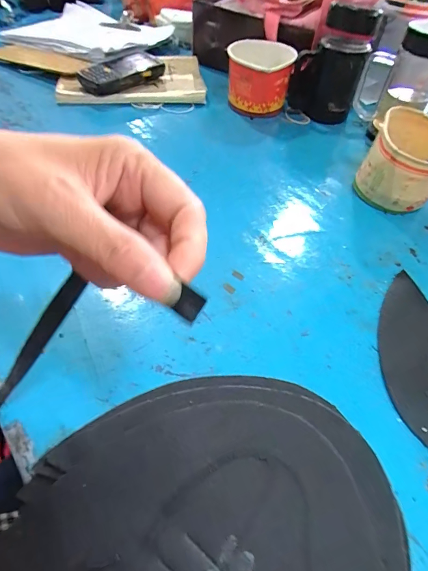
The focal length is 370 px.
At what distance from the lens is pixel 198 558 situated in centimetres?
17.4

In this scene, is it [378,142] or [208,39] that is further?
[208,39]

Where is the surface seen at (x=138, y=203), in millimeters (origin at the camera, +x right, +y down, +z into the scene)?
(-34, -37, 169)

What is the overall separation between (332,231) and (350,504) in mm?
325

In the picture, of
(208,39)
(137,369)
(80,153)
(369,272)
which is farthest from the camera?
(208,39)

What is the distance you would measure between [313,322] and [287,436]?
0.512 ft

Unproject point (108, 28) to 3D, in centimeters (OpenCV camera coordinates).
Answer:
(-26.0, -63.2, 91.7)

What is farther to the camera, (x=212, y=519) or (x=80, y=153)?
(x=212, y=519)

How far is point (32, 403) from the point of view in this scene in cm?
29.0

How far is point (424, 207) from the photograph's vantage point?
19.86 inches

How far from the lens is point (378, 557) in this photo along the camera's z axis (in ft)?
0.622

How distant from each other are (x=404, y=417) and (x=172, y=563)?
22.1cm

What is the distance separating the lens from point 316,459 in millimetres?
215

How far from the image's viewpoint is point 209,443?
21.4 cm

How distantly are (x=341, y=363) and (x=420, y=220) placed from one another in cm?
26.8

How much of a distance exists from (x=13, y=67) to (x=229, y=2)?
463 millimetres

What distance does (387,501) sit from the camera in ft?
0.689

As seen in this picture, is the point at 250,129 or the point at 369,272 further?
the point at 250,129

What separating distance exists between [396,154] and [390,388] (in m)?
0.264

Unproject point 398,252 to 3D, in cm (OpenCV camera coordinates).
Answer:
(21.8, -4.0, 44.1)

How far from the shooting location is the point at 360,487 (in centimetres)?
21.0

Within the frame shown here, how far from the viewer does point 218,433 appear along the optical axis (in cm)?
21.9

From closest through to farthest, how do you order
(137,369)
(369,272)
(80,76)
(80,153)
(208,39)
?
(80,153), (137,369), (369,272), (80,76), (208,39)
